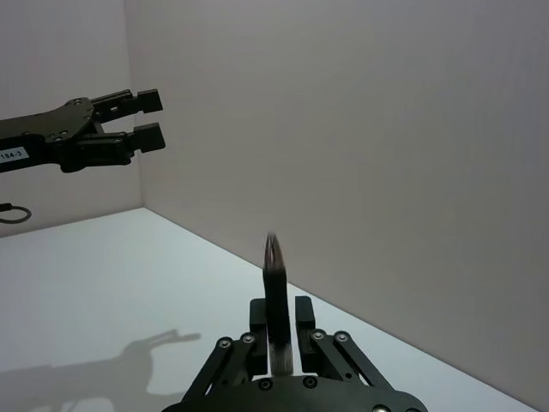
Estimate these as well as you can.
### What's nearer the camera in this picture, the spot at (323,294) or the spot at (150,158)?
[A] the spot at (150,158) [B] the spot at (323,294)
B

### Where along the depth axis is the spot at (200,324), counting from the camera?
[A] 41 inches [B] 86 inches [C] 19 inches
C

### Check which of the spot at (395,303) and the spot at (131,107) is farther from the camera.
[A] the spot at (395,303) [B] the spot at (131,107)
A

